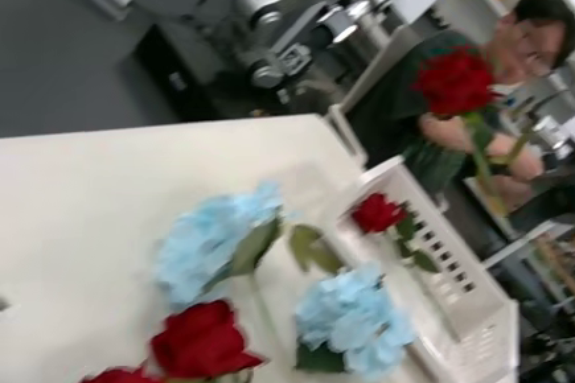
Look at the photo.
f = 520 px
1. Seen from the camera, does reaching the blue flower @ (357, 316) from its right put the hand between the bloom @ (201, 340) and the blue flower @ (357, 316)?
no
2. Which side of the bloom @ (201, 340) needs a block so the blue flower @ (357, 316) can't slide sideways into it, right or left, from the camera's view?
right
